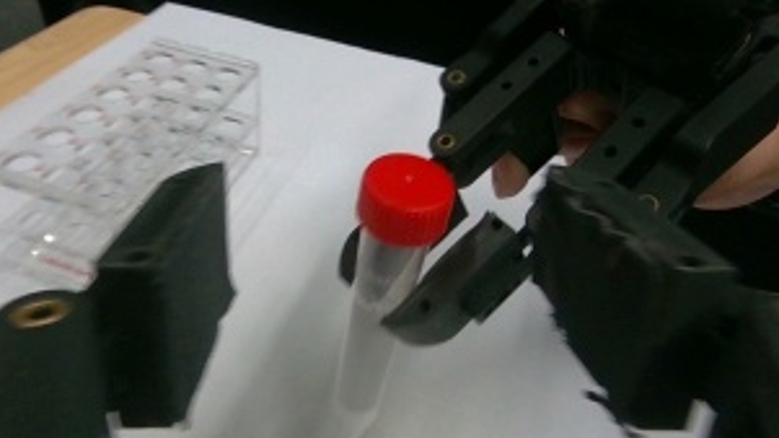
From the image, the width of the red cap is estimated at 0.022 metres.
